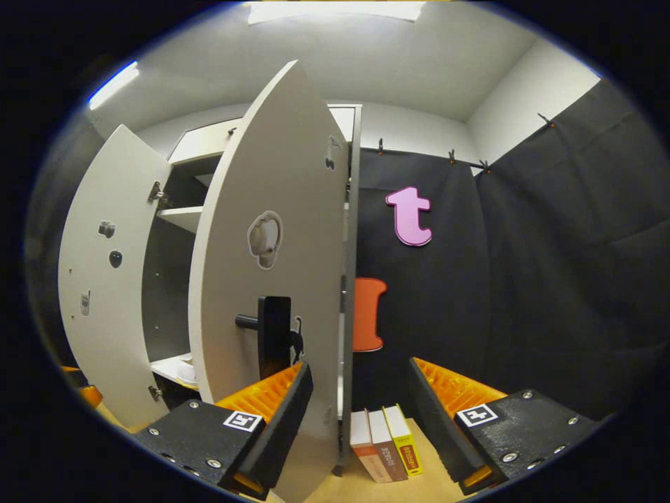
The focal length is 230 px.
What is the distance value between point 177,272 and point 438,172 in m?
1.085

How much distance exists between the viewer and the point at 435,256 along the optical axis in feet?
2.446

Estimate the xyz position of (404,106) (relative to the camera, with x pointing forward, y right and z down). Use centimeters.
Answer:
(146.0, 55.5, -141.7)

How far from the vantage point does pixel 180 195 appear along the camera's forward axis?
51.0 cm

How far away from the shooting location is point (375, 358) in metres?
0.685

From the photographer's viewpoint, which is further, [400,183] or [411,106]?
[411,106]

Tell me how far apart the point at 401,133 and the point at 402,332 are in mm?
1482

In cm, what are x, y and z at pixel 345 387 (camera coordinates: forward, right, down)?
(28.3, 1.1, 23.6)

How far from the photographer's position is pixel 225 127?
0.456m

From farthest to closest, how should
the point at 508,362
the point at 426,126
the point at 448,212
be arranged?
the point at 426,126
the point at 448,212
the point at 508,362

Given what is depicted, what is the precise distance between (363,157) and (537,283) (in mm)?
892

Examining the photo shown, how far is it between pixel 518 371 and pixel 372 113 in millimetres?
2009

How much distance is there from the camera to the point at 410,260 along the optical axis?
757 mm

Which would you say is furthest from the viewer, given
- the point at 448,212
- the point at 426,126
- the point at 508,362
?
the point at 426,126

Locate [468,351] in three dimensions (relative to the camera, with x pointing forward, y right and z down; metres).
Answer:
(0.614, 0.469, 0.407)

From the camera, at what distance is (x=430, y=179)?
849mm

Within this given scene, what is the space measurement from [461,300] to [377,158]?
75.2cm

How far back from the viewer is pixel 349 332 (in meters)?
0.309

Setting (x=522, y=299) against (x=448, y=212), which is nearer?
(x=522, y=299)

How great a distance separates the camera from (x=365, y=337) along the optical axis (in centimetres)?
74.7

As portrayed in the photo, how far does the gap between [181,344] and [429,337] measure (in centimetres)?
82.6

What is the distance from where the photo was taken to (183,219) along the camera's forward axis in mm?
473

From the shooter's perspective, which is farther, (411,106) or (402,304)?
(411,106)
